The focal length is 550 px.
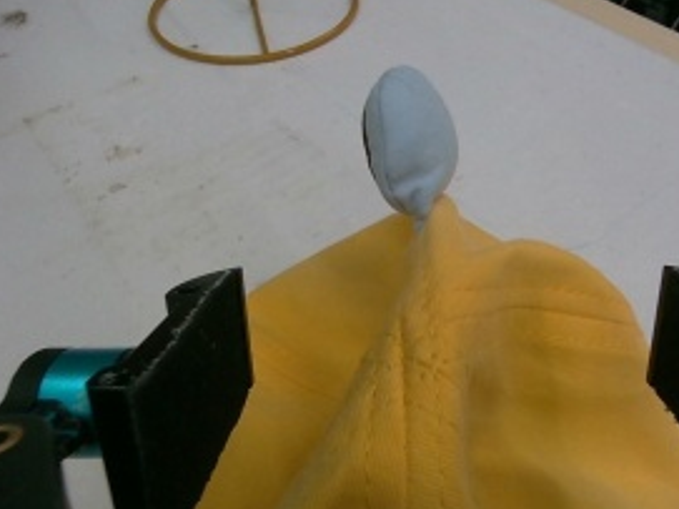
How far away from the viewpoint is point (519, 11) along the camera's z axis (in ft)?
1.32

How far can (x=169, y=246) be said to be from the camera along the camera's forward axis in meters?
0.28

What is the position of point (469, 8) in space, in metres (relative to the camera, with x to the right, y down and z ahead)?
(0.100, -0.188, 0.413)

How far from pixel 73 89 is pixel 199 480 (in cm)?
36.3

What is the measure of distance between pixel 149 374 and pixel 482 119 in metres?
0.29

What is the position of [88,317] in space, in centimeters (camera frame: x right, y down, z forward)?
(-11.1, 2.8, 25.4)

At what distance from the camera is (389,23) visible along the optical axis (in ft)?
1.33

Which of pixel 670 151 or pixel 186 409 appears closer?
pixel 186 409

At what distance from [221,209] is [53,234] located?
0.277ft

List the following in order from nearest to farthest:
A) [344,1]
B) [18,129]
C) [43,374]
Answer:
1. [43,374]
2. [18,129]
3. [344,1]

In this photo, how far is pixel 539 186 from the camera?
0.929 feet

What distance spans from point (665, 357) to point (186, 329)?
8.0 cm

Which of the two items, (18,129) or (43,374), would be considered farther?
(18,129)

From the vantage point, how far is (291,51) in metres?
0.38

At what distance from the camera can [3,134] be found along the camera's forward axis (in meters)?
0.35

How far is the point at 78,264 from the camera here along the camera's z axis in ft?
0.91

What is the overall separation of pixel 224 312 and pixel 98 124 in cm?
30.1

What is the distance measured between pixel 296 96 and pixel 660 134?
0.22 meters

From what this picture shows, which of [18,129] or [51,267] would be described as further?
[18,129]

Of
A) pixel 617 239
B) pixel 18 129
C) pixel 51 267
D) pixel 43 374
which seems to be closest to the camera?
pixel 43 374

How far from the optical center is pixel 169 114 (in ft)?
1.15

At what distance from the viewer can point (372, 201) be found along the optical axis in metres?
0.29

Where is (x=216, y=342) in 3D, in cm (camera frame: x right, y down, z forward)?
(-1.9, 1.4, 8.8)
